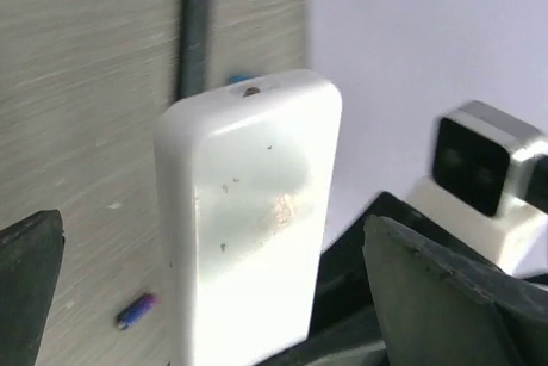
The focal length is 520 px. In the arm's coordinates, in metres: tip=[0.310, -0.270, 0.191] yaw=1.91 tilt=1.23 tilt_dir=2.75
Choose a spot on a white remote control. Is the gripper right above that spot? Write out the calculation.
White remote control: at (243, 136)
Going straight down, the gripper lands at: (209, 218)
Gap right in the image ≈ -0.013 m (measured parallel to the ground, though from here the point appears right of the landing spot)
Gap up in the image ≈ 0.025 m
Image right, in the arm's axes = (cos(yaw), sin(yaw)) = (cos(1.91), sin(1.91)) = (-0.333, 0.943)
Image up, in the arm's axes = (-sin(yaw), cos(yaw)) = (-0.943, -0.333)
Move = gap right × image right + gap up × image up = -0.013 × (-0.333, 0.943) + 0.025 × (-0.943, -0.333) = (-0.019, -0.021) m
New position = tip + move = (0.310, -0.270) + (-0.019, -0.021) = (0.291, -0.291) m
Distance to move = √((-0.019)² + (-0.021)²) = 0.028 m
Lined up (within 0.02 m)? 0.028 ≥ 0.02, so no
